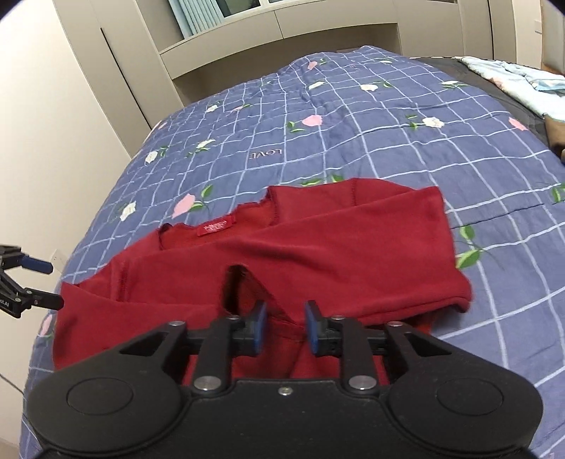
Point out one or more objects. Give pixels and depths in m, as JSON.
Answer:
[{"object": "blue checked floral quilt", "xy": [388, 141], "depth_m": 0.351}]

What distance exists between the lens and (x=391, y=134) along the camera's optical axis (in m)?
0.362

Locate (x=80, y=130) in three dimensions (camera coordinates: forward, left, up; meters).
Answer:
(1.123, 1.235, 0.678)

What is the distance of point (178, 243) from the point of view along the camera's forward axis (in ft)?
1.085

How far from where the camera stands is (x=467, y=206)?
23.7 cm

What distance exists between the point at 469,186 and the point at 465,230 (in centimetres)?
7.5

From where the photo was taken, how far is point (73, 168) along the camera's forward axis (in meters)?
1.089

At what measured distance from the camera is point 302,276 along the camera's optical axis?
0.231m

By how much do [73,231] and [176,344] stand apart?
1.466m

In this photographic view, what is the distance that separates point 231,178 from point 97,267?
0.284m

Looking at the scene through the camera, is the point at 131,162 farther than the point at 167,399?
Yes

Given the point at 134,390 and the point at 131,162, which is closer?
the point at 134,390

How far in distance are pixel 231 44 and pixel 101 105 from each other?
0.962m

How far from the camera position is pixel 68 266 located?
16.35 inches

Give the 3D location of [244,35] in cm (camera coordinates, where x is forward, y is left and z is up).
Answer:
(111.3, 22.4, 114.3)

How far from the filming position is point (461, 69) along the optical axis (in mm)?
655

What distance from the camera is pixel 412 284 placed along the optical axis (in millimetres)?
184

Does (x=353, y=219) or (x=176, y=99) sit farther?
(x=176, y=99)
